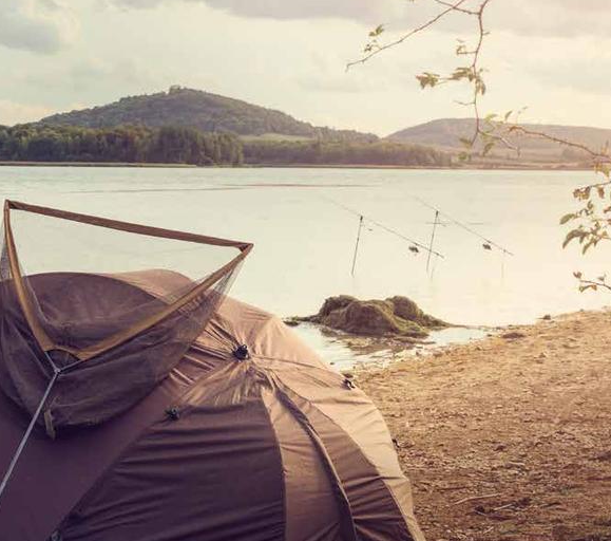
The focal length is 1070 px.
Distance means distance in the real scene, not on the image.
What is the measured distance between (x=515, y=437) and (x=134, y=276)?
500 centimetres

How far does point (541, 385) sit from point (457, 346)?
5.47 metres

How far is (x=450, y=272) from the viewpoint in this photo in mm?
34975

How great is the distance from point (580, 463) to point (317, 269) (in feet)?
83.4

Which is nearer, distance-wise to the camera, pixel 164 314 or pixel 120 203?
pixel 164 314

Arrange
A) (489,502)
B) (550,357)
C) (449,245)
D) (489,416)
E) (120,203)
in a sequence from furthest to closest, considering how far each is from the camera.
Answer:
(120,203)
(449,245)
(550,357)
(489,416)
(489,502)

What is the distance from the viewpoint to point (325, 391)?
7326mm

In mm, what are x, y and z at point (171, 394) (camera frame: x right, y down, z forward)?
(-837, 778, 6698)

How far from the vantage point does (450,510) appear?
8.61 meters

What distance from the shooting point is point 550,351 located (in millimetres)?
16952

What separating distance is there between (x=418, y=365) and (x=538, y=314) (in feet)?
28.0

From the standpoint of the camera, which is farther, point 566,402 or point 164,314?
point 566,402

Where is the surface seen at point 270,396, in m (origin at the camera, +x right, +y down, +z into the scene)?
(-0.22, 0.82, 6.89)

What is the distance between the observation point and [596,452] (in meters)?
9.95

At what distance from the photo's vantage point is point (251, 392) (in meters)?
6.87

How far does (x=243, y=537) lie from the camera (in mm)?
6416

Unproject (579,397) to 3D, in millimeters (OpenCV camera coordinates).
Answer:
(3276, 1517, 12516)

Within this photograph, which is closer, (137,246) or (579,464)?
(137,246)

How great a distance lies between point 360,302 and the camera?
21.9 m

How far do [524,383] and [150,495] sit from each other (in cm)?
846

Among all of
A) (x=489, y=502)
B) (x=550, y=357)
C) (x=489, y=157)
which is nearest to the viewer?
(x=489, y=157)

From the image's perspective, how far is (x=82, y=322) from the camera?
6970 mm

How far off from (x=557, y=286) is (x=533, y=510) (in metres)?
23.1
